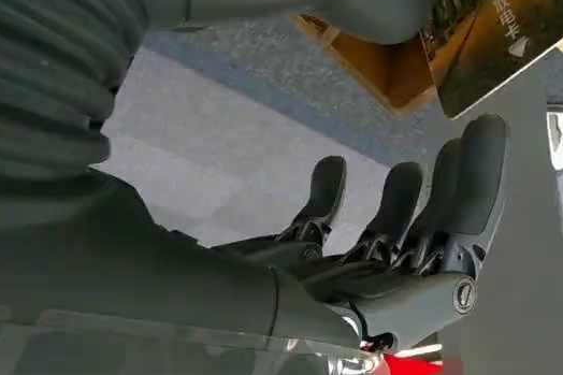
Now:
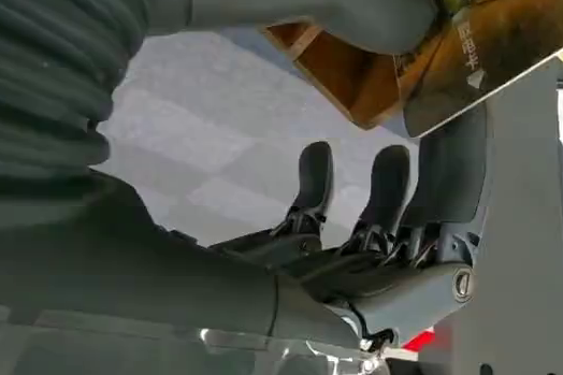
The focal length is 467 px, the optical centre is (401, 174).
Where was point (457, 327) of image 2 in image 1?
[466, 358]
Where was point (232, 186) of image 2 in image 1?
[221, 230]
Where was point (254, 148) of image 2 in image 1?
[242, 189]
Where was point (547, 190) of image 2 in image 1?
[546, 208]
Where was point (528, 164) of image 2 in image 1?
[524, 183]
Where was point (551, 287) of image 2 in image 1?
[560, 306]
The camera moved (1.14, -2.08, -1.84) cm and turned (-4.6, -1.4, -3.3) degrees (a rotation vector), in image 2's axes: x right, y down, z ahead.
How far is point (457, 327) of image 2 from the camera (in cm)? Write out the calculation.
Match in image 1: (466, 358)
Lens distortion: small
Without the rotation = (466, 358) rotated by (4.6, 1.4, 3.3) degrees = (466, 320)
Disparity in x = 466 - 457 = 9 px, too small to triangulate
Estimated depth ≈ 64.2 cm
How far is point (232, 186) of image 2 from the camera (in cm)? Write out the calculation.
Match in image 1: (221, 230)
Lens distortion: small
Without the rotation = (221, 230) rotated by (4.6, 1.4, 3.3) degrees = (233, 182)
Disparity in y = 182 - 186 = -4 px, too small to triangulate
Estimated depth ≈ 226.3 cm
